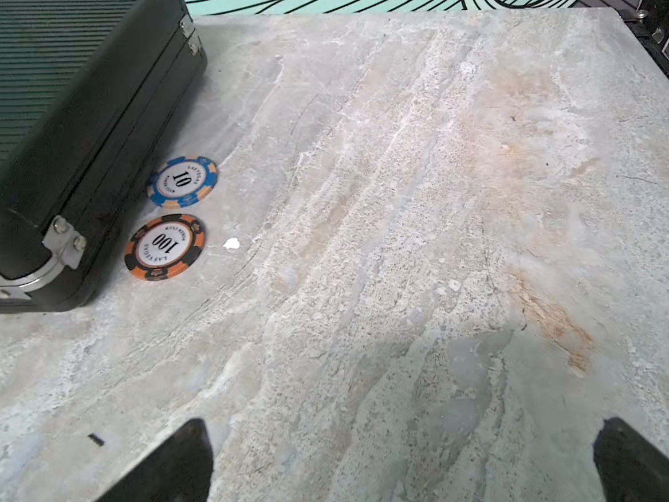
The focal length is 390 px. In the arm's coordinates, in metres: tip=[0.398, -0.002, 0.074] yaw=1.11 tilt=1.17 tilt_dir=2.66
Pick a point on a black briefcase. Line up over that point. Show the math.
Black briefcase: at (8, 90)
Going straight down, the gripper lands at: (388, 490)
Error right in the image ~ -0.202 m
Error up in the image ~ 0.154 m
Image right, in the arm's axes = (cos(yaw), sin(yaw)) = (cos(1.11), sin(1.11)) = (0.445, 0.896)
Image up, in the arm's axes = (-sin(yaw), cos(yaw)) = (-0.896, 0.445)
Move = error right * image right + error up * image up = -0.202 * (0.445, 0.896) + 0.154 * (-0.896, 0.445) = (-0.228, -0.112) m
New position = tip + move = (0.398, -0.002) + (-0.228, -0.112) = (0.170, -0.114) m
Distance to move = sqrt((-0.228)**2 + (-0.112)**2) = 0.254 m
Lined up to begin with (within 0.02 m)? 0.254 >= 0.02, so no
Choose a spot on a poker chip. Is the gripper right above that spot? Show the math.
Poker chip: at (169, 241)
Going straight down, the gripper lands at: (388, 490)
Error right in the image ~ -0.120 m
Error up in the image ~ 0.105 m
Image right, in the arm's axes = (cos(yaw), sin(yaw)) = (cos(1.11), sin(1.11)) = (0.445, 0.896)
Image up, in the arm's axes = (-sin(yaw), cos(yaw)) = (-0.896, 0.445)
Move = error right * image right + error up * image up = -0.120 * (0.445, 0.896) + 0.105 * (-0.896, 0.445) = (-0.147, -0.061) m
New position = tip + move = (0.398, -0.002) + (-0.147, -0.061) = (0.251, -0.063) m
Distance to move = sqrt((-0.147)**2 + (-0.061)**2) = 0.159 m
Lined up (within 0.02 m)? 0.159 >= 0.02, so no
